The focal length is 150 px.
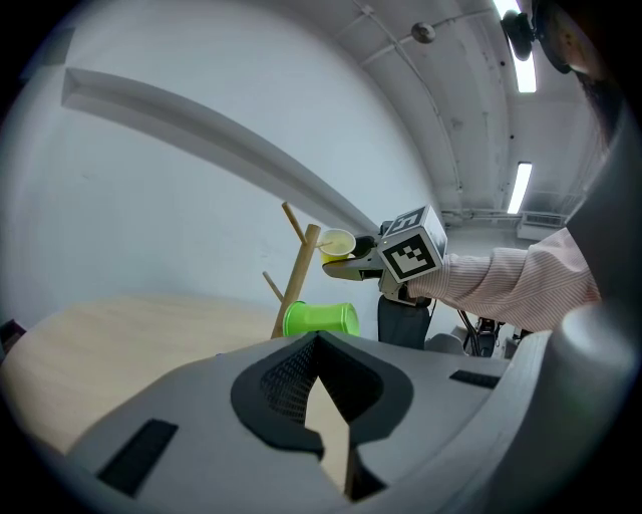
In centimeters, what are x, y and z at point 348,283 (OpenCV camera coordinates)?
(25.6, 24.7, 121.0)

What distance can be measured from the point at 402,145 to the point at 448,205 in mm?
2153

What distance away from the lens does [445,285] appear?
18.9cm

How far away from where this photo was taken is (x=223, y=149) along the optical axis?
57.2cm

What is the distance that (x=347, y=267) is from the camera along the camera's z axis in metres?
0.241

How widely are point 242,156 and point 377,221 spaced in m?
0.997

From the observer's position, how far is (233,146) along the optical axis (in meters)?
0.594

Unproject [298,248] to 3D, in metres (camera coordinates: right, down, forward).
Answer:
(-0.112, -0.030, 0.894)

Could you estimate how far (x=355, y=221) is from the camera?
1.166 metres

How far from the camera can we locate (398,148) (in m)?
1.329

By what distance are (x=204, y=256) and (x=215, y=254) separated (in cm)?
5.1

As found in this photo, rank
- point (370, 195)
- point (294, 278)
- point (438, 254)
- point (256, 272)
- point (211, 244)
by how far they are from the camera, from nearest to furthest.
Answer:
point (438, 254) → point (294, 278) → point (211, 244) → point (256, 272) → point (370, 195)

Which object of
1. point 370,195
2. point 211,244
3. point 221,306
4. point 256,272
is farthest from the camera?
point 370,195

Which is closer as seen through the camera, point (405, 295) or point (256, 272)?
point (405, 295)

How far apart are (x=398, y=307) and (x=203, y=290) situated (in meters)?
1.043

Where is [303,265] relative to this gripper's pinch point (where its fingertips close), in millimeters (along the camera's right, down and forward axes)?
(-27, -37, 100)

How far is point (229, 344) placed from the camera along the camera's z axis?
343mm

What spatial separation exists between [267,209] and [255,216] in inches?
2.95

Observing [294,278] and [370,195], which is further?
[370,195]

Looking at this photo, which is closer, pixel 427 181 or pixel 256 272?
pixel 256 272

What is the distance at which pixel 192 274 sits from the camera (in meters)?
0.565

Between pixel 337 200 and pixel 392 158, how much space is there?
89.6cm

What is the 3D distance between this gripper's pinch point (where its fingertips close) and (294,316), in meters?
0.079

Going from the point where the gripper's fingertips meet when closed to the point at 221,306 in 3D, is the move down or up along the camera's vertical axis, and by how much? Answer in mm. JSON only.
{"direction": "down", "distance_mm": 168}

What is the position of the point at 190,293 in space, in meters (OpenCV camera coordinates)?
(-0.581, 0.184, 0.562)

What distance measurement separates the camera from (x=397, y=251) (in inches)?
6.86

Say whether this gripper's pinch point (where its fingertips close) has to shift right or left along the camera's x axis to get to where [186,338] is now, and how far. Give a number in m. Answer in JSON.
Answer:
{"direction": "left", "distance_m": 0.338}
